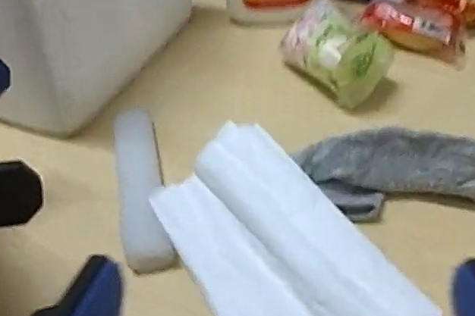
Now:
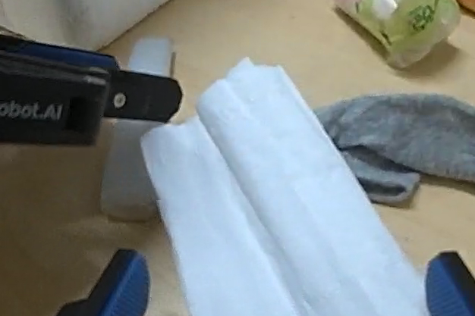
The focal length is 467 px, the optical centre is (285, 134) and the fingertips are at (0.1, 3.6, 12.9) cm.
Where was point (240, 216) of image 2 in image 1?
[250, 250]
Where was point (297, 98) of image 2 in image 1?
[276, 148]
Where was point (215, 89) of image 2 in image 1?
[209, 150]
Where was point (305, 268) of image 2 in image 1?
[312, 280]
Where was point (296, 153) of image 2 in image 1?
[285, 193]
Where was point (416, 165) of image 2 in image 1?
[379, 186]
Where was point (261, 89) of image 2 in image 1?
[246, 145]
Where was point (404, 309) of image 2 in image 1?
[396, 296]
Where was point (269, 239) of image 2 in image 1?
[278, 264]
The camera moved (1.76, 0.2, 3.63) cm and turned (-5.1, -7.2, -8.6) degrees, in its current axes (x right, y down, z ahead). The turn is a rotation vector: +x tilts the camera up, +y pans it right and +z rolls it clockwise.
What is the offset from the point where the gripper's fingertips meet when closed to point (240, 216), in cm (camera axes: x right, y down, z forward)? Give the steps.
Match in image 1: (250, 250)
Lens distortion: small
Without the rotation = (250, 250) rotated by (5.1, 7.2, 8.6) degrees = (295, 204)
Shift in x = 295 - 240 = 55 px
Pixels from centre = 295 - 285 = 10 px
Depth = (focal length · move right - pixels from centre · move ahead) / shift = (467 · 1.76 - 10 · 3.63) / 55 = (821.92 - 36.3) / 55 = 785.62 / 55 = 14.3 cm
Right of the camera = (x - centre x) · depth / focal length = (240 - 285) · 14.3 / 467 = -1.4 cm
Down from the camera = (y - centre y) · depth / focal length = (216 - 134) · 14.3 / 467 = 2.5 cm
Offset = (right, down, depth) - fingertips = (-1.4, 2.5, 14.3) - (0.1, 3.6, 12.9) = (-1.5, -1.1, 1.4) cm
Between the fingers? no
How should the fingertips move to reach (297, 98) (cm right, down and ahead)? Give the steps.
Match in image 1: (276, 148)
Lens distortion: small
Without the rotation = (276, 148) rotated by (5.1, 7.2, 8.6) degrees = (336, 109)
Shift in x = 336 - 297 = 39 px
Pixels from centre = 336 - 285 = 51 px
Depth = (focal length · move right - pixels from centre · move ahead) / shift = (467 · 1.76 - 51 · 3.63) / 39 = (821.92 - 185.13) / 39 = 636.79 / 39 = 16.3 cm
Right of the camera = (x - centre x) · depth / focal length = (297 - 285) · 16.3 / 467 = 0.4 cm
Down from the camera = (y - centre y) · depth / focal length = (98 - 134) · 16.3 / 467 = -1.3 cm
Offset = (right, down, depth) - fingertips = (0.4, -1.3, 16.3) - (0.1, 3.6, 12.9) = (0.3, -4.9, 3.4) cm
Between the fingers? no
